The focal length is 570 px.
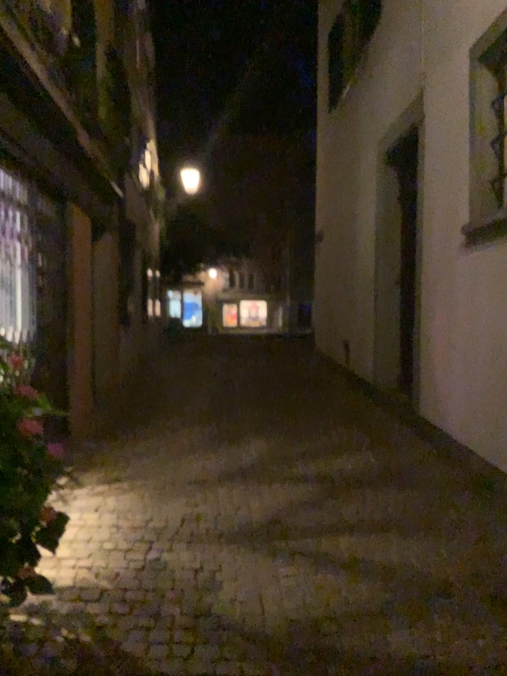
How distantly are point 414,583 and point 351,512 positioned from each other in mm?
809

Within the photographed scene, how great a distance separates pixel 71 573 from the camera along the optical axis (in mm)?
2650

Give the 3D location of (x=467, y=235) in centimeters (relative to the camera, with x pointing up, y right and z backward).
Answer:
(71, 160, -423)

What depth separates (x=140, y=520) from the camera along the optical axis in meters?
3.24

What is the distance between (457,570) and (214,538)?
123cm

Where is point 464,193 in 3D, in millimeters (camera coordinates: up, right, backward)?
(1019, 1569, -4211)

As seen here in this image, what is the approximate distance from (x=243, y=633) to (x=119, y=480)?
1.82 metres

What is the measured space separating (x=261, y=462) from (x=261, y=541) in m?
1.27

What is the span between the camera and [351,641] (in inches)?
86.9

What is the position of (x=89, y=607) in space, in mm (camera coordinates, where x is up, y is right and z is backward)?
(-1161, -683, -2391)

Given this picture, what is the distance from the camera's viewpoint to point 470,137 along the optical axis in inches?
164

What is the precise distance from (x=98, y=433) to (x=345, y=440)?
2.15m

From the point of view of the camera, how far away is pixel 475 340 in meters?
4.20

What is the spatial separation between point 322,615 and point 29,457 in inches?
53.4

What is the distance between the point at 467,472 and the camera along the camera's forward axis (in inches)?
155

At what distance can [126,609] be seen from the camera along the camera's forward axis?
7.82 feet

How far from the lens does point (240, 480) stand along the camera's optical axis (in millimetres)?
3912

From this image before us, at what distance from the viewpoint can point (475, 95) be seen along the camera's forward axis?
4.16 m
